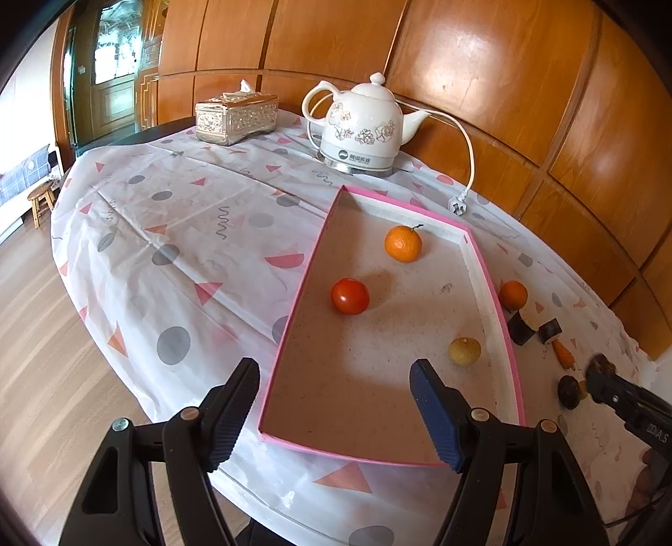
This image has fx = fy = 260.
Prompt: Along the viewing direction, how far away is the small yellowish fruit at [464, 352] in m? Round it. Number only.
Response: 0.18

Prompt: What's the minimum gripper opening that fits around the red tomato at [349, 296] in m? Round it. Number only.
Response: 0.03

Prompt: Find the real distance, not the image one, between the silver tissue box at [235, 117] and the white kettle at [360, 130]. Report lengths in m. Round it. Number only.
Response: 0.26

